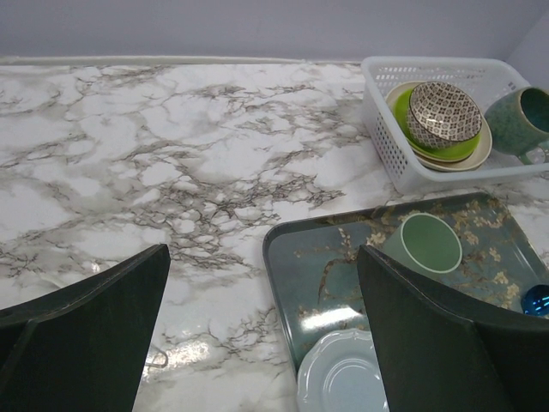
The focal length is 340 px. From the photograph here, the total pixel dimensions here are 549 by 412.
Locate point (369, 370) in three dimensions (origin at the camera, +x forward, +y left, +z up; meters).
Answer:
(0.405, -0.112, -0.194)

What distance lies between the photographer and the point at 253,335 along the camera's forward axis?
0.414 m

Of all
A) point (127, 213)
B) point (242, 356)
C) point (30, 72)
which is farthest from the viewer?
point (30, 72)

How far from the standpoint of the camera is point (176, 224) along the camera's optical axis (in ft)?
1.538

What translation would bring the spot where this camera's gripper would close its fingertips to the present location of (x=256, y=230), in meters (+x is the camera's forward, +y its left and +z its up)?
(0.338, 0.024, -0.011)

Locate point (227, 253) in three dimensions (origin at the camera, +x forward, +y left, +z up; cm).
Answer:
(46.2, 6.7, -6.0)

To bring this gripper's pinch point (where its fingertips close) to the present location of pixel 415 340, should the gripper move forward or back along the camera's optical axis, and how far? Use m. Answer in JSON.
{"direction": "back", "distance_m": 0.061}

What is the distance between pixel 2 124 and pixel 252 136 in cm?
37.7

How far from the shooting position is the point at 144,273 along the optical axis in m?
0.124

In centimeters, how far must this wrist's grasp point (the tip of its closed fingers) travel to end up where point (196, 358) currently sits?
29.8

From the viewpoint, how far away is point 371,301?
0.428 ft

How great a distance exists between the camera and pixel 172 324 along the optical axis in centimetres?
40.3

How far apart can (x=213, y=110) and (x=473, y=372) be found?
1.927 feet

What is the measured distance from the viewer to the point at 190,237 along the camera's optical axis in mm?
463

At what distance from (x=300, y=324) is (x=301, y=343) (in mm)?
24

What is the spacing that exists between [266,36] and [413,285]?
67.8 cm

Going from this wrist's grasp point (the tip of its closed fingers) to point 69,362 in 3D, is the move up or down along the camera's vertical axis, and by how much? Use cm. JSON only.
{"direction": "down", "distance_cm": 1.8}

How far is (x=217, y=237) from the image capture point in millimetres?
471

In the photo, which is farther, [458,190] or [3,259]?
[458,190]

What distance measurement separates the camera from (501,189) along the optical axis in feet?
2.070

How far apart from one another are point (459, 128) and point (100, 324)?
0.583 m

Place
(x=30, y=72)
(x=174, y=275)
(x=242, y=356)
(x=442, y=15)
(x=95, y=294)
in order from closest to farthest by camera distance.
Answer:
(x=95, y=294), (x=242, y=356), (x=174, y=275), (x=30, y=72), (x=442, y=15)

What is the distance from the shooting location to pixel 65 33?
572mm

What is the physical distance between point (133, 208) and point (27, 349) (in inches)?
16.93

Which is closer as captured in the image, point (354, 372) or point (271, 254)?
point (354, 372)

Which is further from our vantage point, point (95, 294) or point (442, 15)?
point (442, 15)

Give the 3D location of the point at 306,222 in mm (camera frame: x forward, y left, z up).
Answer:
(494, -44, -18)
